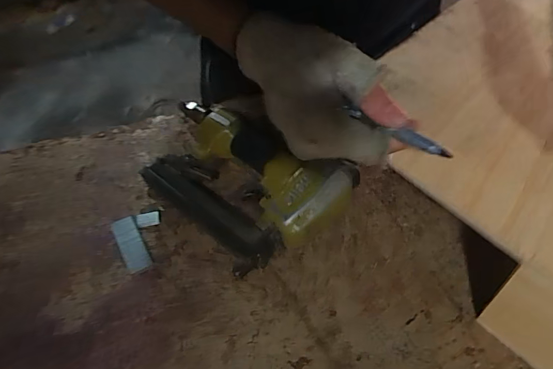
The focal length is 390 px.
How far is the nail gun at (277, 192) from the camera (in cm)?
44.1
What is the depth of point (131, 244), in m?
0.412
